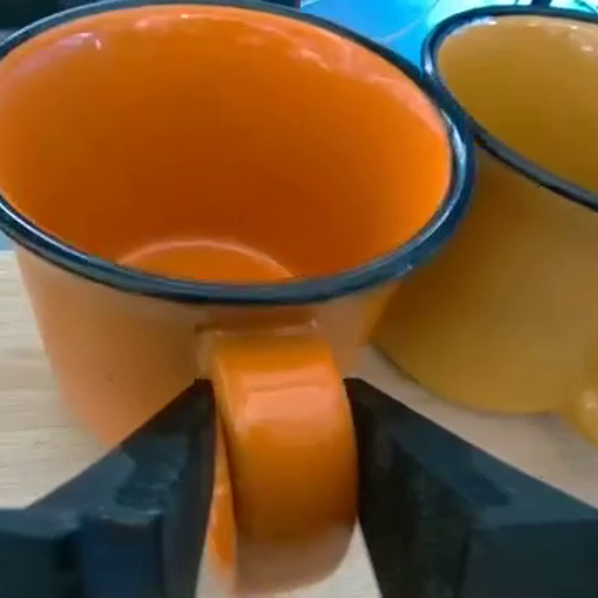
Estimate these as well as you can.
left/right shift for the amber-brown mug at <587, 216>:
right: 7.7 cm
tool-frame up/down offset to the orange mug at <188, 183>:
up: 3.2 cm
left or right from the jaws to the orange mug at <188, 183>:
left
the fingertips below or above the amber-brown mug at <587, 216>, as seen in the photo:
below
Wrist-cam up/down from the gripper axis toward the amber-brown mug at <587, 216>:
up
